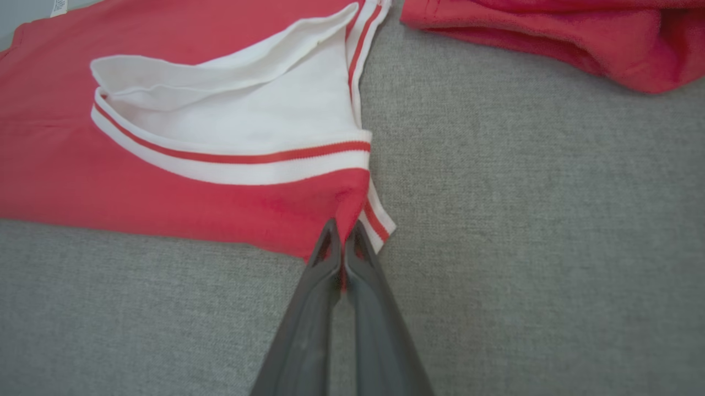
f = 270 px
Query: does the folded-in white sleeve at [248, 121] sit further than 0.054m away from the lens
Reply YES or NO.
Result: YES.
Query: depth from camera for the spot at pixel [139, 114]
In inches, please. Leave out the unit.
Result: 5.5
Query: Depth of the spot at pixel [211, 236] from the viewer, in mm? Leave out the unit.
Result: 119
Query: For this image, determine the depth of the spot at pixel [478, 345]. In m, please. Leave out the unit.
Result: 0.088
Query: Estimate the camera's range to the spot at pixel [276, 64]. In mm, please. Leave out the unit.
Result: 138
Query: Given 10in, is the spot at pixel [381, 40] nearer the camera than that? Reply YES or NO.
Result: YES.
